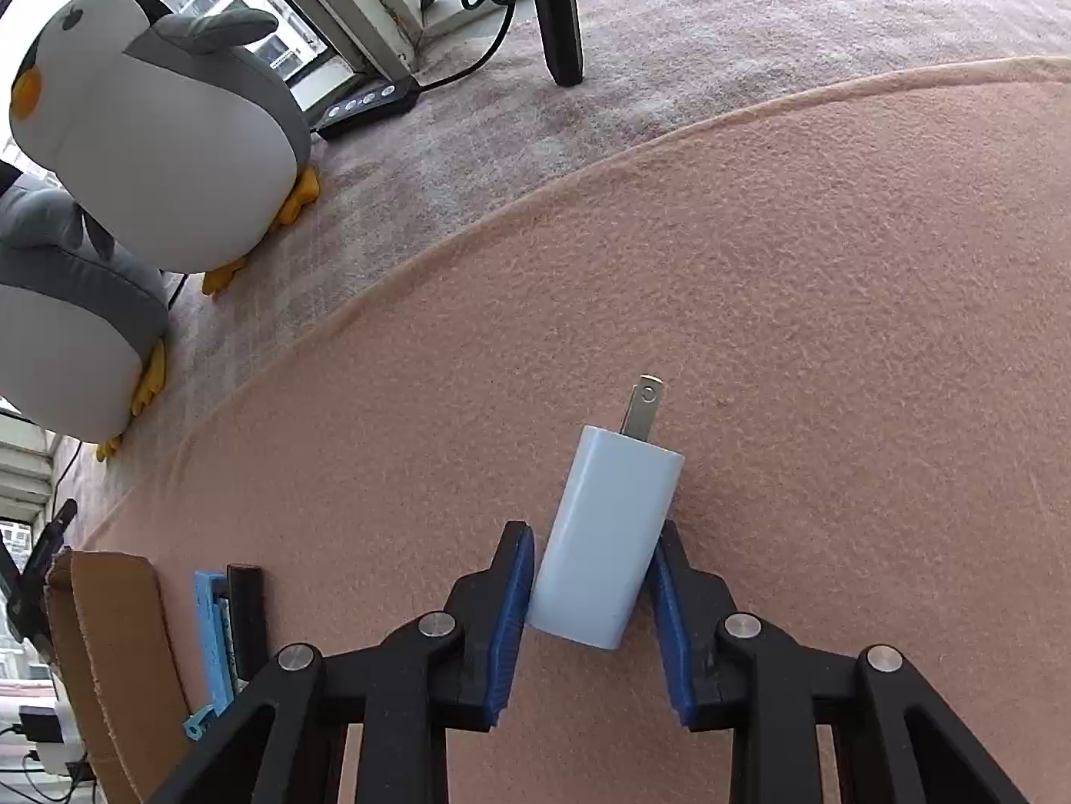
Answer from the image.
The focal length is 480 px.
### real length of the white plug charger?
63 millimetres.

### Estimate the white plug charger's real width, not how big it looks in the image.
23 millimetres.

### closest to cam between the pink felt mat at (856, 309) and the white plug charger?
The white plug charger.

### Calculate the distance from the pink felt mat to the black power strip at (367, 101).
261 millimetres.

